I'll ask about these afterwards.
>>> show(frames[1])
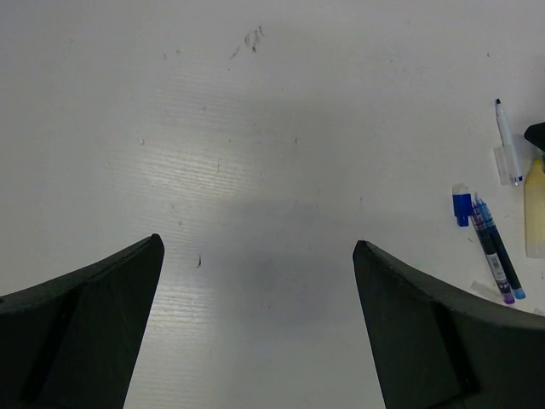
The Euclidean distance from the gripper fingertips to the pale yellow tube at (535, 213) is 35.2 centimeters.
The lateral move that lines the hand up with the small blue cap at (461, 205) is 20.1 centimeters right.
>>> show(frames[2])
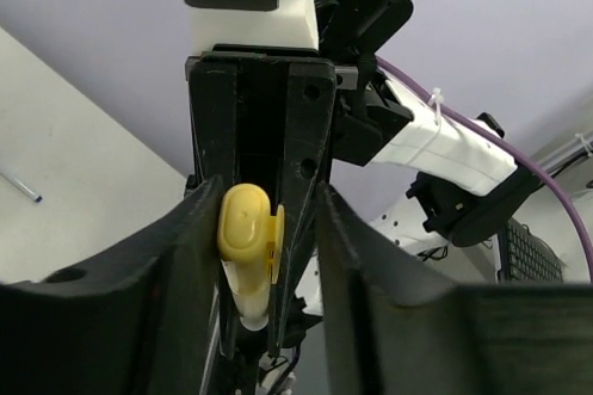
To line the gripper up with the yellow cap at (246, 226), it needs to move 0.5 centimeters left.
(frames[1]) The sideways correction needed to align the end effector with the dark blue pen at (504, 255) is 24.9 centimeters right.
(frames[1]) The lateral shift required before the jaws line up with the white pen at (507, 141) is 25.4 centimeters right.
